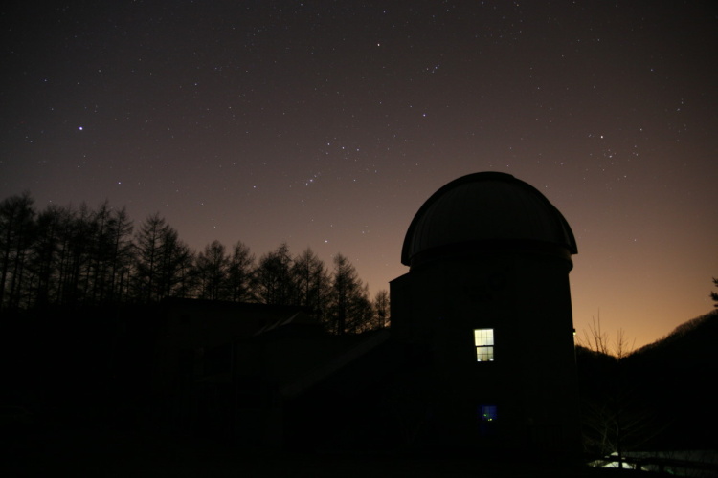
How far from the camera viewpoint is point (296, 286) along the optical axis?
50.6 meters

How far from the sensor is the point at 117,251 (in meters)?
44.8

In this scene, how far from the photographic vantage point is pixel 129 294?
44.4m

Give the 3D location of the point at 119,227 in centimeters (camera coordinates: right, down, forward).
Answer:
(-2230, -111, 4566)

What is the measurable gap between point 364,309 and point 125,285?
910 inches

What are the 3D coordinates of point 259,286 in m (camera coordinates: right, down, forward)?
(-10.08, 4.82, 49.94)

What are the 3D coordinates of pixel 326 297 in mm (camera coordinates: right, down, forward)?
(-3301, 6061, 50531)

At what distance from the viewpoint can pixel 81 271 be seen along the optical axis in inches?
1730

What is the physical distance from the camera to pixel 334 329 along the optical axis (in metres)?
50.7

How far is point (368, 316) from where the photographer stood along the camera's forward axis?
52.5 metres

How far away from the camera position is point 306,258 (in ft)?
170

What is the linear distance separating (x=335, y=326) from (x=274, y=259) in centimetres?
953

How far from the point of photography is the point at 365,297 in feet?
174

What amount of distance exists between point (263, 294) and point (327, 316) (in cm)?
691

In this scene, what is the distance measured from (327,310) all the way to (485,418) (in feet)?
106

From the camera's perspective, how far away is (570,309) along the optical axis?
2033 centimetres
